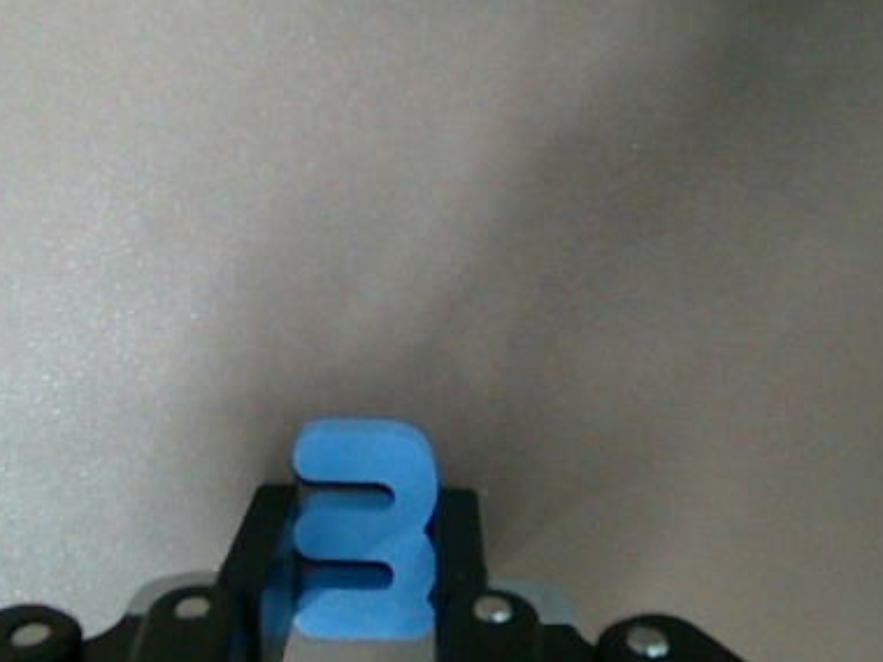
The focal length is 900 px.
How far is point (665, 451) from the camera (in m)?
0.157
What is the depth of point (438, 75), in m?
0.149
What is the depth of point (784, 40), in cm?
15.0
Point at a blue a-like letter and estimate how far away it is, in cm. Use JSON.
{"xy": [359, 533], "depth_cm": 14.9}
